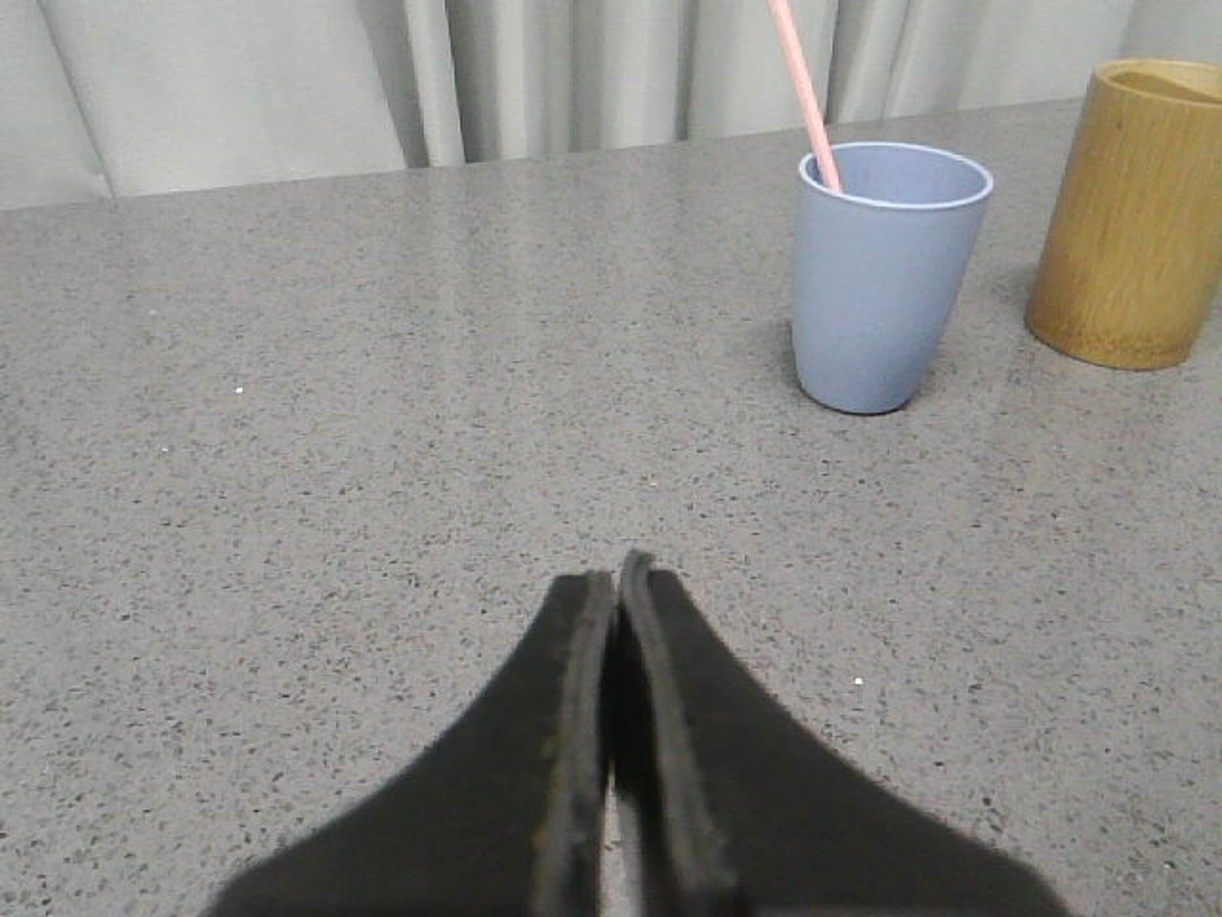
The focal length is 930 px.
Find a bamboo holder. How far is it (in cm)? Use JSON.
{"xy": [1131, 266], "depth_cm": 43.8}
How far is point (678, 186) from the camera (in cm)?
66.9
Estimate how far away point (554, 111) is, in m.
0.736
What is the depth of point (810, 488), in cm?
38.4
